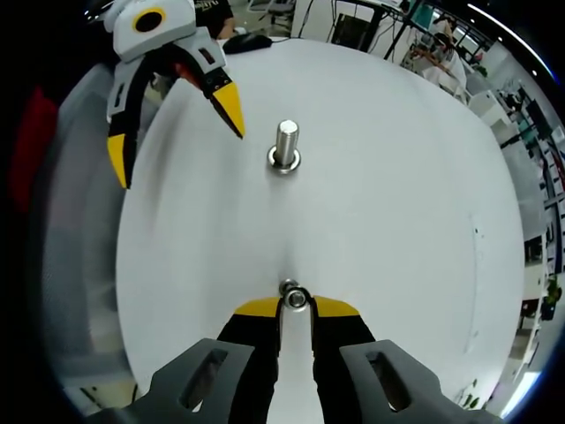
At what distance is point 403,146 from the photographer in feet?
0.799

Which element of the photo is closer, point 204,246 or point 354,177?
point 204,246

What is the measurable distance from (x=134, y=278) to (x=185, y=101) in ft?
0.888

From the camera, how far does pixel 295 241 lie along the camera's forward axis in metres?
0.190

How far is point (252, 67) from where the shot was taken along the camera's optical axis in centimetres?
26.0

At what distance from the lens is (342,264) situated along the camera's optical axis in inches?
7.43

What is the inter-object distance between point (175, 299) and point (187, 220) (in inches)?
3.49

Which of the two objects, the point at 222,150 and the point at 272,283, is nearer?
the point at 272,283

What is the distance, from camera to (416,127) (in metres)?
0.264

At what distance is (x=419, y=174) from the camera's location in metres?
0.234

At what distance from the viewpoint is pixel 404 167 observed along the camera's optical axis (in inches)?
9.15

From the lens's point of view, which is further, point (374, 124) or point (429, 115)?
point (429, 115)

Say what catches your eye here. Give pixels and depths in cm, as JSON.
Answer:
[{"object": "large bolt", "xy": [286, 141], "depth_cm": 15.5}, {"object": "small washer", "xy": [293, 297], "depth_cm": 12.7}]

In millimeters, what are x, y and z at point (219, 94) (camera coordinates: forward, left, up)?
(121, 56, 99)

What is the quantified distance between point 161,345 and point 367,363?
0.226 metres

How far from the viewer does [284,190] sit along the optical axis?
20.3 cm

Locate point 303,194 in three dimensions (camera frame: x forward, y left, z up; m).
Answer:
(0.204, -0.015, 0.023)

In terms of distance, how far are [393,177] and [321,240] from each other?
0.447ft
